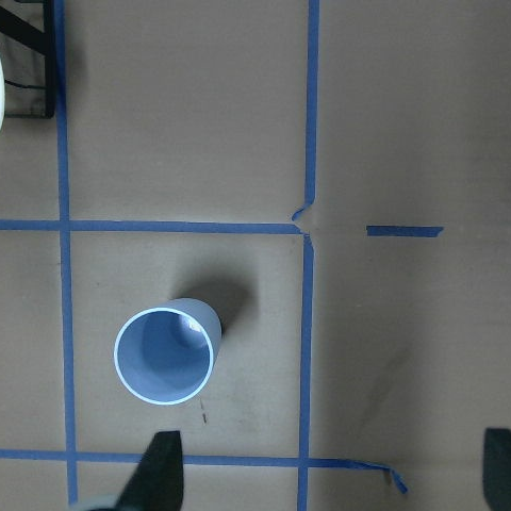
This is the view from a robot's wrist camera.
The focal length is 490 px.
For the fingertips to be even with the cup seen at column 168, row 343, the arm must advance 31.7 centimetres.
Centering the tool tip on the cup seen at column 168, row 343 calls for a sideways translation of 13.9 centimetres to the left.
